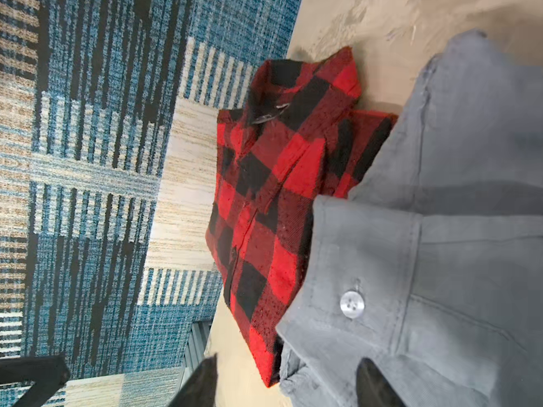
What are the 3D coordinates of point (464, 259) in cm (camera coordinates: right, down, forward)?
(7.6, 2.1, 10.4)

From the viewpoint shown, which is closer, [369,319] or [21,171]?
[369,319]

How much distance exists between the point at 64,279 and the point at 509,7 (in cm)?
53.5

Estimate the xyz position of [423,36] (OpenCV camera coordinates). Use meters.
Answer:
(0.094, -0.096, 0.171)

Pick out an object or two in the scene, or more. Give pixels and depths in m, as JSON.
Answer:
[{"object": "grey shirt", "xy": [515, 252], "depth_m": 0.092}]

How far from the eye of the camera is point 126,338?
0.486 m

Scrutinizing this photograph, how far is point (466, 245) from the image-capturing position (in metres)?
0.104

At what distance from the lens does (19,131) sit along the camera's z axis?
0.339 meters

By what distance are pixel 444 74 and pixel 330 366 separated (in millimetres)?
144

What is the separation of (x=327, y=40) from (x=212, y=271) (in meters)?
0.388

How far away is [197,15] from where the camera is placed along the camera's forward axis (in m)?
0.365

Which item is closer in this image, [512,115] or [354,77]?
[512,115]

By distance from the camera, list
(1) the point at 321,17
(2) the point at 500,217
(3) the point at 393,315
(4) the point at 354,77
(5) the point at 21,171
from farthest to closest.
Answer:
(5) the point at 21,171 > (1) the point at 321,17 > (4) the point at 354,77 > (3) the point at 393,315 > (2) the point at 500,217

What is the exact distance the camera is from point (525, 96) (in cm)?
10.7

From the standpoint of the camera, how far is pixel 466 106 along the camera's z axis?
12.4cm

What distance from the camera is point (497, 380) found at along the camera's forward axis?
0.288 feet

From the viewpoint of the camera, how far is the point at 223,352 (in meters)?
0.378

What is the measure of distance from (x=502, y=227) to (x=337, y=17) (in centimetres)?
23.0
